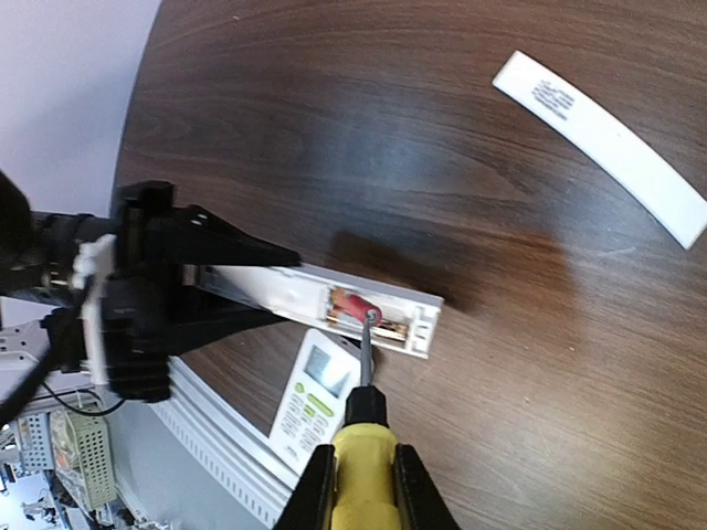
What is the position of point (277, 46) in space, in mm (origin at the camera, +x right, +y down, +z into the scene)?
(-77, -206, 312)

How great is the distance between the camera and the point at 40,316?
0.512 meters

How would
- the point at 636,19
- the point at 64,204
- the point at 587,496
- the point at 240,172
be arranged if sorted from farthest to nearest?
the point at 64,204 → the point at 240,172 → the point at 587,496 → the point at 636,19

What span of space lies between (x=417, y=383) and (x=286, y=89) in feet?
0.868

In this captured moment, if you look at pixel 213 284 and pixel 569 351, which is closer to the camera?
pixel 569 351

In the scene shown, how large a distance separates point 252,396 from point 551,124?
339 millimetres

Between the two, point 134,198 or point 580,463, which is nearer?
point 134,198

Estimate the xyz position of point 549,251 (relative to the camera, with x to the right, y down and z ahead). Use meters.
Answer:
(0.110, -0.007, 0.197)

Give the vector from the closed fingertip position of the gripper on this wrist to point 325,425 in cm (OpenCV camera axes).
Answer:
(-2.8, 7.2, 18.0)

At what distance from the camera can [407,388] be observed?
0.821 ft

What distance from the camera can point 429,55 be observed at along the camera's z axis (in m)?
0.232

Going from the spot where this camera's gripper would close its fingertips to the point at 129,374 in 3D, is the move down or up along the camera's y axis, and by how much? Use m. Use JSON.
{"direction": "up", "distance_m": 0.018}

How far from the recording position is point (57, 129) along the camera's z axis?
451 millimetres

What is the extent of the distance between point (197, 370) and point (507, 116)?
1.315 ft

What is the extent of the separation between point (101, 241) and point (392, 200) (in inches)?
7.13

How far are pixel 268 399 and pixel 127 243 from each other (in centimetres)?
21.6

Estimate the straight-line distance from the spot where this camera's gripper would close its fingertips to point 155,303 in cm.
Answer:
9.1

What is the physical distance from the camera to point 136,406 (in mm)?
515

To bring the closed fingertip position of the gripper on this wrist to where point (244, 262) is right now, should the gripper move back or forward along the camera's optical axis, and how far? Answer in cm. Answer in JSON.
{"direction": "forward", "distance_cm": 10.1}

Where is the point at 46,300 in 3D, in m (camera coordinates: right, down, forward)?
(-0.182, 0.022, 0.166)

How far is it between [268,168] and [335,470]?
0.282 m

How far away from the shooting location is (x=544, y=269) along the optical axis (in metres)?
0.199

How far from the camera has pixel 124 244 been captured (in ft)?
0.540

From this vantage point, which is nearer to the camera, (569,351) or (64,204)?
(569,351)

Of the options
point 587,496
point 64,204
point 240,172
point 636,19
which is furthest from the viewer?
point 64,204

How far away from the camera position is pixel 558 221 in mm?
193

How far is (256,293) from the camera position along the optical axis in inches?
8.34
